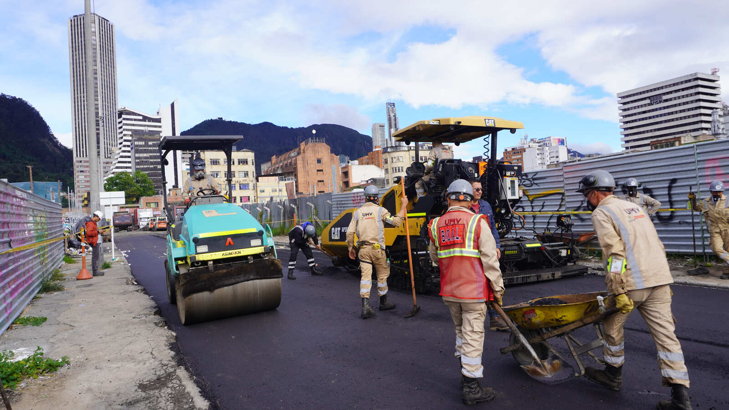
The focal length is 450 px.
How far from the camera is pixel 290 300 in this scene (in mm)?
7812

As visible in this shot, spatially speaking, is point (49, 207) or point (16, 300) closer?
point (16, 300)

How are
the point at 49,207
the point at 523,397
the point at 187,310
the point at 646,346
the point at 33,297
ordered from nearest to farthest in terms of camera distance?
the point at 523,397, the point at 646,346, the point at 187,310, the point at 33,297, the point at 49,207

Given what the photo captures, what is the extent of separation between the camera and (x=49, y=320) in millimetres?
6809

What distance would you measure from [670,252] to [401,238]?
6280mm

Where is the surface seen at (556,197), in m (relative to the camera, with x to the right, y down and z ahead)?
(5.35, -0.20, 12.43)

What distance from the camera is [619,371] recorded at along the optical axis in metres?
3.60

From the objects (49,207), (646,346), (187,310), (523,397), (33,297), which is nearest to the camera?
(523,397)

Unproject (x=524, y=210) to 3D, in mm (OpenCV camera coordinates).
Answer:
(4759, 156, 13266)

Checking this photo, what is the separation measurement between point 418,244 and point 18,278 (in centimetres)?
668

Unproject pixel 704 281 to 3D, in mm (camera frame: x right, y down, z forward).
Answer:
(5718, 1291, 7504)

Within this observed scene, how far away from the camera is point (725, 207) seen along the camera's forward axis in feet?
25.3

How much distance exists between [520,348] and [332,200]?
60.3 feet

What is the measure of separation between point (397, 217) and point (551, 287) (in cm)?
313

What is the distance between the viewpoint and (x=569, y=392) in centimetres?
363

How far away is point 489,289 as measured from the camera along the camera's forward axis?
148 inches

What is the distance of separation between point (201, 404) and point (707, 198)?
891cm

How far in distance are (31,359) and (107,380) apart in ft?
3.56

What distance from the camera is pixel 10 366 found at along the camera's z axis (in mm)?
4398

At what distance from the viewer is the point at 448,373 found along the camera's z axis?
419 centimetres

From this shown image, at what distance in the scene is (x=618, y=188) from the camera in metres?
10.6

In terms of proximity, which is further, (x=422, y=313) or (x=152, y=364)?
(x=422, y=313)

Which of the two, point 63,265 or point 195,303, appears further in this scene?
point 63,265
